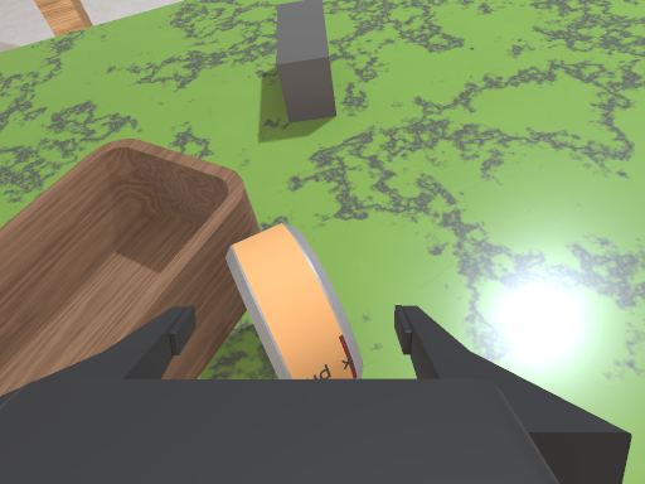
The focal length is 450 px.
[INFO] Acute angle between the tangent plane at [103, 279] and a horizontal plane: 0 degrees
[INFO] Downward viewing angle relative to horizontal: 51 degrees
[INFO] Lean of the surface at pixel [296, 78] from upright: 0 degrees
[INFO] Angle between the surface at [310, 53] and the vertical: 88 degrees
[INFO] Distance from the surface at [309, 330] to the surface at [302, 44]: 10.3 inches
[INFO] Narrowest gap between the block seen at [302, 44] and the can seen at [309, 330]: 6.6 inches
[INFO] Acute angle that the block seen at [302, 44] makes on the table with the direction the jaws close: 87 degrees
